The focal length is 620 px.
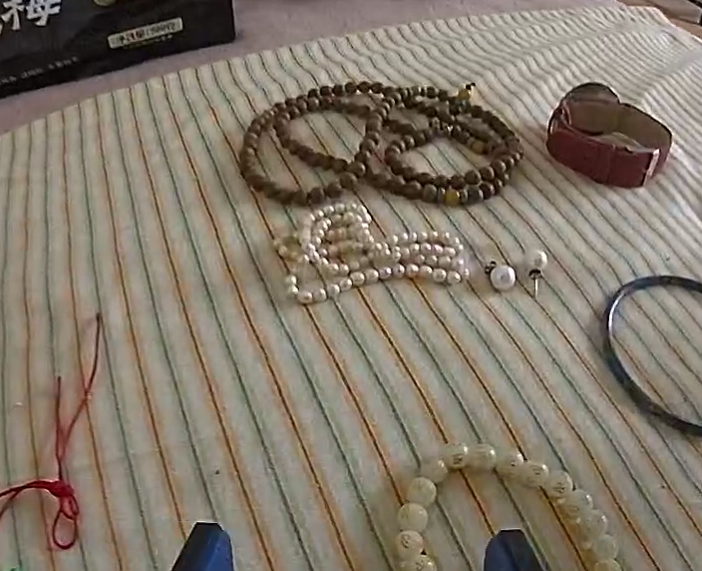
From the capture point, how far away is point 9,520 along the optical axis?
0.143 metres

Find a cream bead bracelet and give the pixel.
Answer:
[420,545]

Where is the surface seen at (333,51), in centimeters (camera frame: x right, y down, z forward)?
(-1.0, -13.8, 34.4)

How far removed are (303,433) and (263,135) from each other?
0.158 meters

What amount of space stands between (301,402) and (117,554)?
2.66 inches

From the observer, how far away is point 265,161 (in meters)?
0.262

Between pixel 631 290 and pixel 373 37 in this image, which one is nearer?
pixel 631 290

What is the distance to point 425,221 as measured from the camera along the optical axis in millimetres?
232

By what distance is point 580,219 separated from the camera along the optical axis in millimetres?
239

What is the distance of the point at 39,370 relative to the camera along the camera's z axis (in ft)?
0.592

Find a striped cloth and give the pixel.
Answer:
[250, 375]

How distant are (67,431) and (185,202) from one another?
10.9cm

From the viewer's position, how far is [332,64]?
1.086ft

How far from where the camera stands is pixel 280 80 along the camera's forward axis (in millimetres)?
312

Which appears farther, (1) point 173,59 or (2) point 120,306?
(1) point 173,59

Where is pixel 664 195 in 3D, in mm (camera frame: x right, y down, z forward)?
(143, -46, 256)

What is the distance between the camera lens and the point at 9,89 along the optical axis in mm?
335

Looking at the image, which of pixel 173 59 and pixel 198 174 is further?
pixel 173 59

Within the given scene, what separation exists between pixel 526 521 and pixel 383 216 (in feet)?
0.415

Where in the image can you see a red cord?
(64, 508)
